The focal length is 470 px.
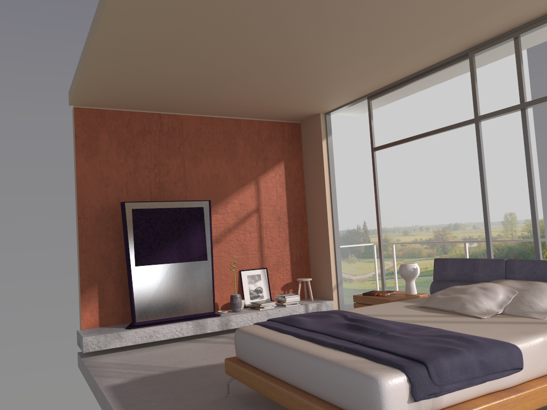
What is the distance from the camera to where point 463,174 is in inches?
905

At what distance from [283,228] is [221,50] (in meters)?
3.50

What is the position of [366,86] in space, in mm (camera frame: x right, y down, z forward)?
(1211, -1537, 6153)

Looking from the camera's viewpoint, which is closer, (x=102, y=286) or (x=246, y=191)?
(x=102, y=286)

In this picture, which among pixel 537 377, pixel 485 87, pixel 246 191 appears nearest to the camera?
pixel 537 377

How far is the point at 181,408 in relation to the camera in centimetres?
371

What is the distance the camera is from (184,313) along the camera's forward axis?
20.2 ft

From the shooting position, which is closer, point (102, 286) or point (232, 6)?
point (232, 6)

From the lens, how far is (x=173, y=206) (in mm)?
6303

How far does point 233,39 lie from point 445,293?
9.87 feet

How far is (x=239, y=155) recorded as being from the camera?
7.27 m

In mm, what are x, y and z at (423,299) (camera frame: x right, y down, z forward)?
(1504, 952, 4756)

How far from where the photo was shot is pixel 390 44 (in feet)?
15.7

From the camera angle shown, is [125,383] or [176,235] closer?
[125,383]

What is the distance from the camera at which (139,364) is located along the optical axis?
5.13 m

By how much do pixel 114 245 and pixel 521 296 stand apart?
479 centimetres

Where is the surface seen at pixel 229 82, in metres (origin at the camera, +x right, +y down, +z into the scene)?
(-0.53, -1.46, 5.65)

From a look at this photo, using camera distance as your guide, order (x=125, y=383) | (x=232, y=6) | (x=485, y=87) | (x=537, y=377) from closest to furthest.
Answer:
(x=537, y=377) → (x=232, y=6) → (x=125, y=383) → (x=485, y=87)

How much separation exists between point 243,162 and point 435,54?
10.6ft

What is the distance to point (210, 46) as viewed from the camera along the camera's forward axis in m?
4.56

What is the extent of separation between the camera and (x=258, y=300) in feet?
23.3

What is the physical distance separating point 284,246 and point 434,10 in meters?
4.32

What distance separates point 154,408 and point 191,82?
3.54 meters
